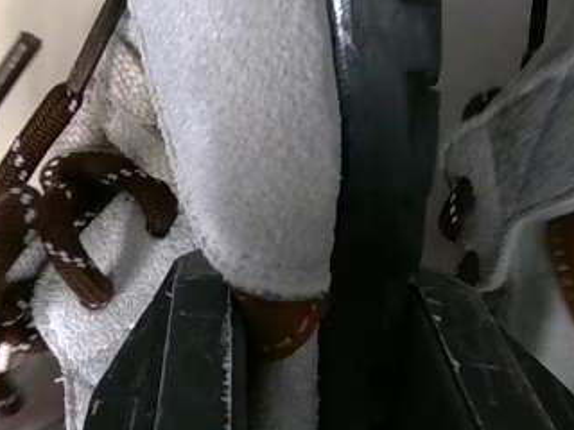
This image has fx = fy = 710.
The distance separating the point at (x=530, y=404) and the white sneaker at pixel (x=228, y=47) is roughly 4cm.
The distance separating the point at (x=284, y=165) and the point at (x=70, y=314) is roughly 5cm.
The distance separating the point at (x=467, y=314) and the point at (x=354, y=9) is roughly 3cm.
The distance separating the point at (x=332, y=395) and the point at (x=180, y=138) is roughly 4cm.
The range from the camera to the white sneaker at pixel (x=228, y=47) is 7cm.
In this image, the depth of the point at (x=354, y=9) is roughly 7cm.
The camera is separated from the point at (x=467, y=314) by 8cm.
